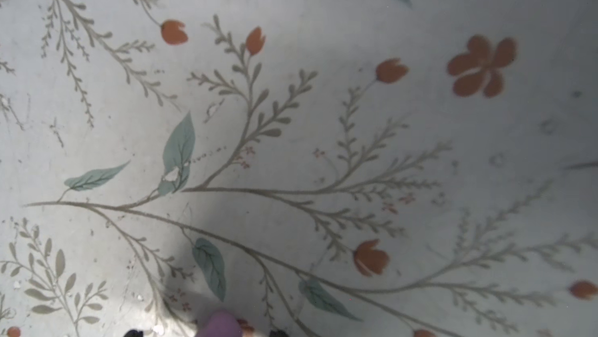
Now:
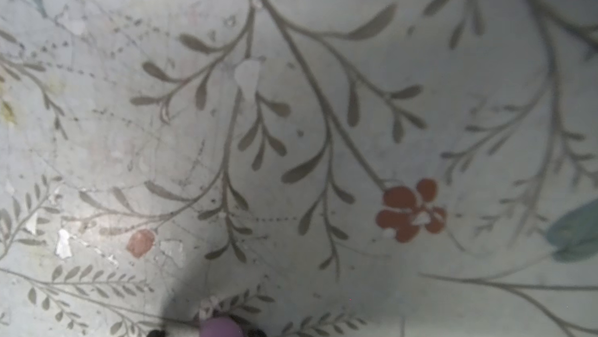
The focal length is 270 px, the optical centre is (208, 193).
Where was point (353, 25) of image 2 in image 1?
out of view
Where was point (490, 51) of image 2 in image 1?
out of view
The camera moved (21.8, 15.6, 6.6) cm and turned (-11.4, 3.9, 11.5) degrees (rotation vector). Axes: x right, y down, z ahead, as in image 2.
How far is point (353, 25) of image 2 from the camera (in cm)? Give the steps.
In image 1: out of view, so can't triangulate
Depth by eye ≈ 6.2 cm
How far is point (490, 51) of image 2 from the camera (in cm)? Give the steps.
In image 1: out of view, so can't triangulate
Depth by eye ≈ 6.1 cm
